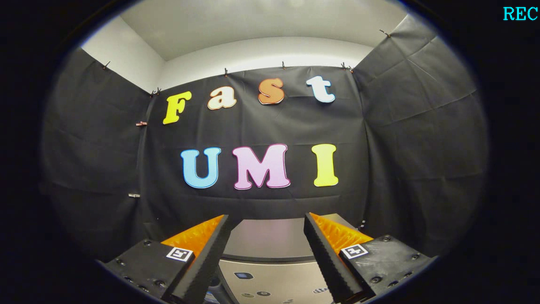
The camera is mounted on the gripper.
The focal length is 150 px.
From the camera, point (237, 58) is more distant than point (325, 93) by 380 millimetres.
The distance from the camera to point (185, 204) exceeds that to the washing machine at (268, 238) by 555 millimetres.
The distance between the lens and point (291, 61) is 1228 millimetres.
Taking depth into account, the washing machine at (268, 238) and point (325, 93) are 1116 millimetres apart.
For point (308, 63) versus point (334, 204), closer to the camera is point (334, 204).
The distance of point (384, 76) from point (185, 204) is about 1742 millimetres.
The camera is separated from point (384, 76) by 694 millimetres.
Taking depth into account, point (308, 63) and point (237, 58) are 805 millimetres apart.
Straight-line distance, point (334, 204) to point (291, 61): 1424 millimetres.
